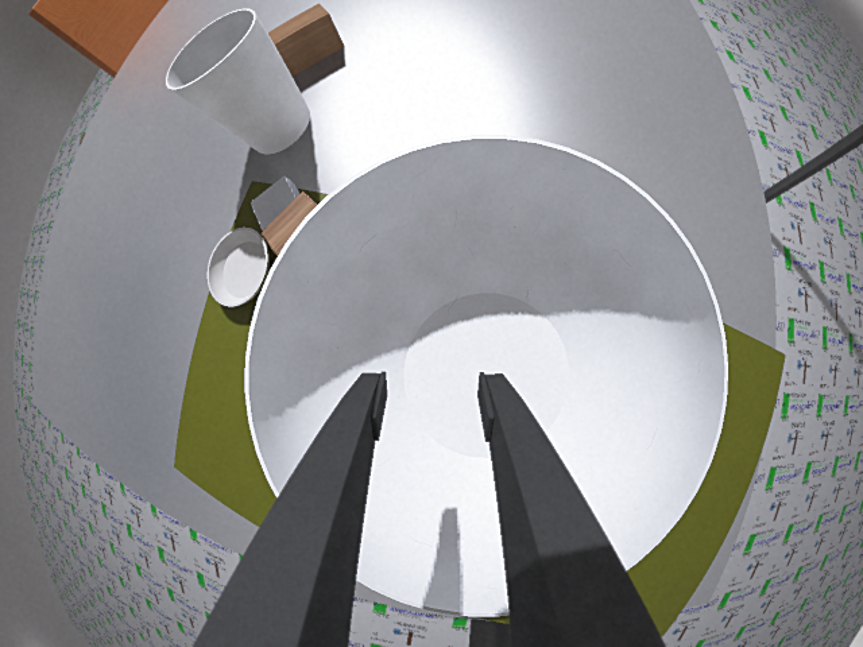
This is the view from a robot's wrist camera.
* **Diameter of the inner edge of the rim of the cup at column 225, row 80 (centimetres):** 7.3
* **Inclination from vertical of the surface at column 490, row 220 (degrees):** 41
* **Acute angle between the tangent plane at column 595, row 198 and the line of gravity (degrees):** 12
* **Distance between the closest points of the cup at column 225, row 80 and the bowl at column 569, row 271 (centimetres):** 12.2
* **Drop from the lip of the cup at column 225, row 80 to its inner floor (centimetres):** 10.1
